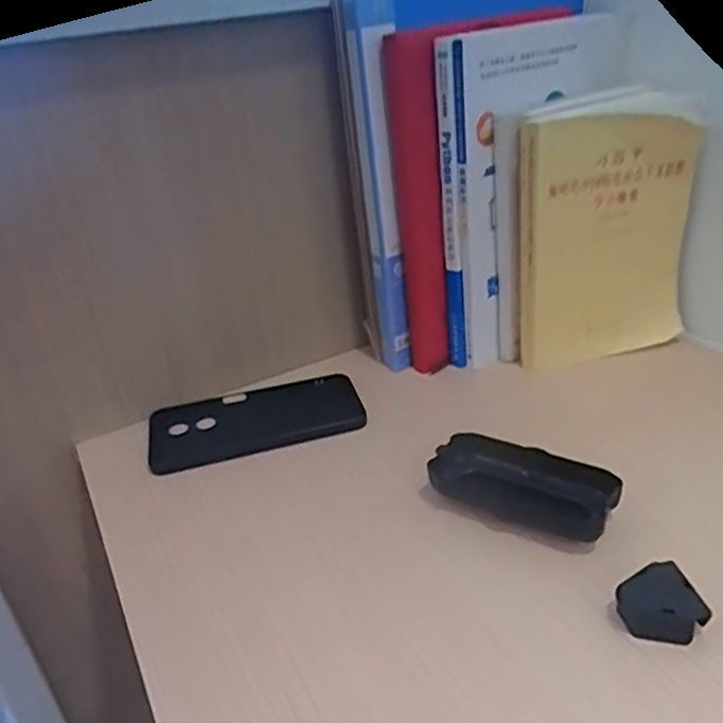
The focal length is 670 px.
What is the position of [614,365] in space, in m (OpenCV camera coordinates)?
(0.210, 0.003, 0.554)

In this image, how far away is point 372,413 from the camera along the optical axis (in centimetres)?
52.9

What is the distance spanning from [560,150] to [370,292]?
190 millimetres

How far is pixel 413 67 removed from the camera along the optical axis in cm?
47.5

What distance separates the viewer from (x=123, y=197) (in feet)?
1.787

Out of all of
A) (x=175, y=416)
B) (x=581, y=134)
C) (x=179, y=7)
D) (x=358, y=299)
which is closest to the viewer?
(x=179, y=7)

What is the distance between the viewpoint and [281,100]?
1.761 ft

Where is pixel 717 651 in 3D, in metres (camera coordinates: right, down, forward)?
(0.170, 0.138, 0.319)

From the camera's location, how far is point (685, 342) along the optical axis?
568 mm

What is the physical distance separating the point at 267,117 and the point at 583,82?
0.256m

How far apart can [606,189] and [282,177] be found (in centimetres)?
26.7

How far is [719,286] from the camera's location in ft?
1.913

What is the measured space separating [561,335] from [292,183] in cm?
26.7

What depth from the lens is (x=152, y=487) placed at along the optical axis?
1.610 feet

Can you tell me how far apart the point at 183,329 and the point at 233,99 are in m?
0.237

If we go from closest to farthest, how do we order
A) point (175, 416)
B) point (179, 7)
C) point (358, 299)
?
point (179, 7) → point (175, 416) → point (358, 299)

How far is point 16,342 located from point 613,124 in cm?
48.4

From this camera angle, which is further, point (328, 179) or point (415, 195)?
point (328, 179)

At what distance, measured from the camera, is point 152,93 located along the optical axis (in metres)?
0.494

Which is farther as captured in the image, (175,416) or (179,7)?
(175,416)

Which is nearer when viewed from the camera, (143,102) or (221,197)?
(143,102)

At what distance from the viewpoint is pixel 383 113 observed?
50.1 cm

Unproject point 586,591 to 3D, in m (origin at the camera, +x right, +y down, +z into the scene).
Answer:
(0.120, 0.123, 0.357)
